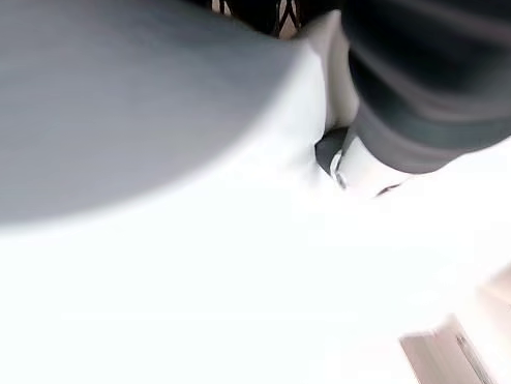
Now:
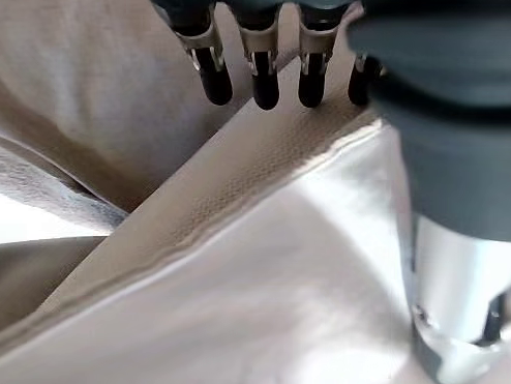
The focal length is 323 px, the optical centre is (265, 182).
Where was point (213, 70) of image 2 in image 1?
moved
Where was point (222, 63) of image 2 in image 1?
moved
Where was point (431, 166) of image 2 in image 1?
on the gripper
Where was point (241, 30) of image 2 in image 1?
moved
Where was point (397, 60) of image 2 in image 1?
on the gripper
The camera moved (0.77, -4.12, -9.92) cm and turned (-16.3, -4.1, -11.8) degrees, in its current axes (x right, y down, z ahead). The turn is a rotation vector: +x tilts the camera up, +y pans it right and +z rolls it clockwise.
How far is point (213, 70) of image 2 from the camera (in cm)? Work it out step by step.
Same point in image 1: it moved, so can't triangulate
Estimated depth ≈ 13.6 cm
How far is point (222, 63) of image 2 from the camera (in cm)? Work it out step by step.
Same point in image 1: it moved, so can't triangulate
Estimated depth ≈ 13.6 cm
